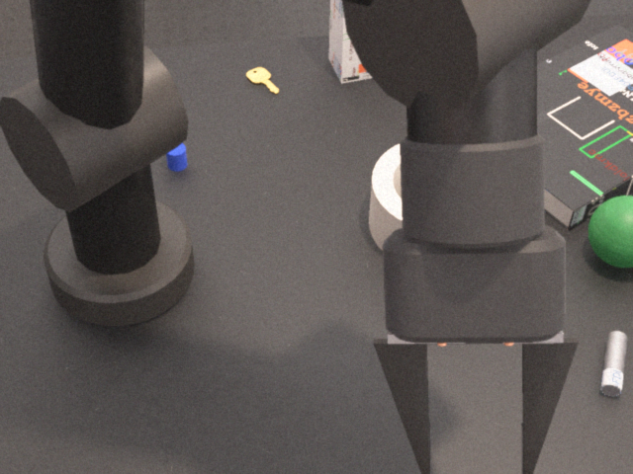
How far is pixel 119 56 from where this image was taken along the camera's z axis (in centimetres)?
59.4

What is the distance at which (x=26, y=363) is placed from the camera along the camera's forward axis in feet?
2.394

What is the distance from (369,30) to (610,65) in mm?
522

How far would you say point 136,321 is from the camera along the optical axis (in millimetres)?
751

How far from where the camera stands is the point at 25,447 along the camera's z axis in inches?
26.85

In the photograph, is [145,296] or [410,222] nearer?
[410,222]

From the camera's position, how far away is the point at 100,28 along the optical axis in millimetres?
568

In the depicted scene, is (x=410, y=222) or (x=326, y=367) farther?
(x=326, y=367)

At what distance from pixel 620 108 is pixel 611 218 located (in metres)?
0.174

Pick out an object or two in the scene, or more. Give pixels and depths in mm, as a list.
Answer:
- cap [177, 158]: 860 mm
- key [261, 79]: 955 mm

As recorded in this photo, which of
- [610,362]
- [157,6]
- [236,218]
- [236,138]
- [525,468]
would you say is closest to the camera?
[525,468]

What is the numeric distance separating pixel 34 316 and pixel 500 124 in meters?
0.428

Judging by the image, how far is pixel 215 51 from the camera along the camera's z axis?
98.9cm

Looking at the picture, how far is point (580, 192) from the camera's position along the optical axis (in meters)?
0.828

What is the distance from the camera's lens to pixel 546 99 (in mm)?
910

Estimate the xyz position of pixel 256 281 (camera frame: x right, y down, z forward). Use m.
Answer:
(-0.047, 0.035, 0.787)

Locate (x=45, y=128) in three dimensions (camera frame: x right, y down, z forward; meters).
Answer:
(-0.168, -0.067, 0.620)

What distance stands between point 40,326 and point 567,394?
1.287ft
